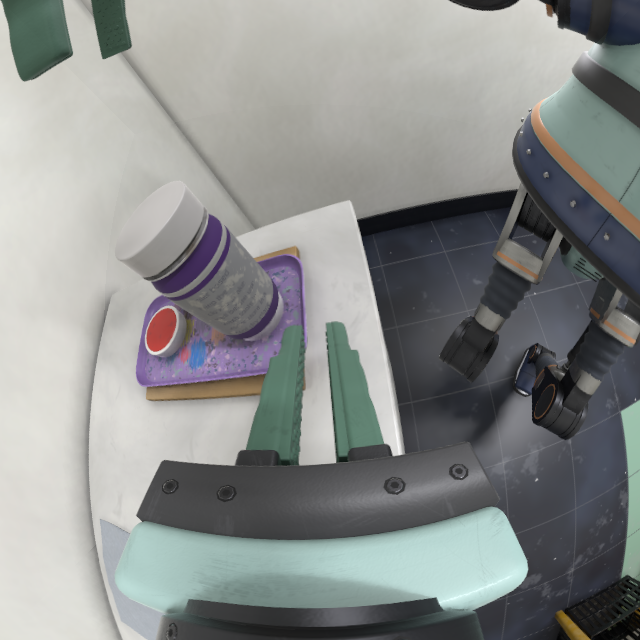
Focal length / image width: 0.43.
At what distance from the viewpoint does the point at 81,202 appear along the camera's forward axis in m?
0.350

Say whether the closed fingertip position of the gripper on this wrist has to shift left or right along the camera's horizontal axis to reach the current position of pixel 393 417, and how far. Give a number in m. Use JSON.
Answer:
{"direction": "right", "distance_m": 0.060}

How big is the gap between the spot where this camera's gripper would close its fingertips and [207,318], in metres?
0.081

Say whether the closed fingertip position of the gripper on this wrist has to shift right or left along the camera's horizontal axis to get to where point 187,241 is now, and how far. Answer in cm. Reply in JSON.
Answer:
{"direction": "left", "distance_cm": 7.0}

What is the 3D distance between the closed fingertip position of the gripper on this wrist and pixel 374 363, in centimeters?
7.4

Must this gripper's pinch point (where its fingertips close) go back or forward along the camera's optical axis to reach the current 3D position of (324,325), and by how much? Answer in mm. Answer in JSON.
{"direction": "forward", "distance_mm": 79}

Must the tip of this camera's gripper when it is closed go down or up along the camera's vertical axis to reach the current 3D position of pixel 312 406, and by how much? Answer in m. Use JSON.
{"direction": "down", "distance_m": 0.062}

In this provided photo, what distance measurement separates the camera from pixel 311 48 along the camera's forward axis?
0.504 metres

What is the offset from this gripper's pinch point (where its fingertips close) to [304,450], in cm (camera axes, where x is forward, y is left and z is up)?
(3.9, 1.0, -9.7)

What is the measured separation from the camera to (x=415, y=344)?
1002 mm

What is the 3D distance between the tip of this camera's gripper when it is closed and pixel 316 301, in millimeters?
96

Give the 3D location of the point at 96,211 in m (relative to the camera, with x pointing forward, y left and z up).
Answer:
(0.389, 0.445, 0.216)

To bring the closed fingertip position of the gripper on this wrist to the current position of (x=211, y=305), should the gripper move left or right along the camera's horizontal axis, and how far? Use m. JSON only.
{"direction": "left", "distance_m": 0.069}

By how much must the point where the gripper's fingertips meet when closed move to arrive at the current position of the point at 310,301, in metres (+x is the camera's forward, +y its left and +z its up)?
(0.094, 0.006, 0.027)

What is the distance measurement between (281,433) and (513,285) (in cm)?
52.6

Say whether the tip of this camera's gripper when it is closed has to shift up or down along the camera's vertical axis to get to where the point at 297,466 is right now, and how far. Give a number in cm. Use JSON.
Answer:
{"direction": "down", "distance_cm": 2.4}

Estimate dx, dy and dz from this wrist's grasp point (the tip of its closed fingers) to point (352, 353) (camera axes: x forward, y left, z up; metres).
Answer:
(-0.042, -0.018, -0.006)

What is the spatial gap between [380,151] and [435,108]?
0.268 m

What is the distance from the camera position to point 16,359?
0.694 feet

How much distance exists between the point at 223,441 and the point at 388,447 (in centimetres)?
21.1
